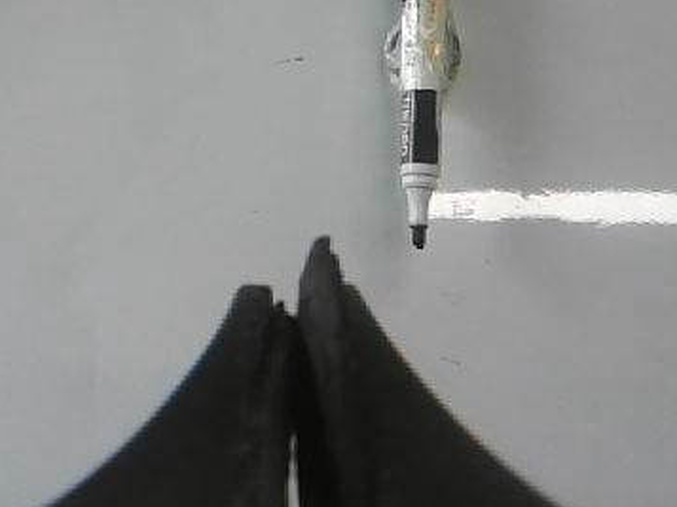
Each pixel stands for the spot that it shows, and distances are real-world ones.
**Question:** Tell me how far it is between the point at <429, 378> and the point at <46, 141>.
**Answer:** Estimated: 17.8 cm.

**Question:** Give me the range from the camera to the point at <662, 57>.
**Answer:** 36.6 cm, roughly.

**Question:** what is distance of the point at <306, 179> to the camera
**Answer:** It's 36.7 cm away.

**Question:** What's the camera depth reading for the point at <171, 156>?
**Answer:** Depth: 36.8 cm.

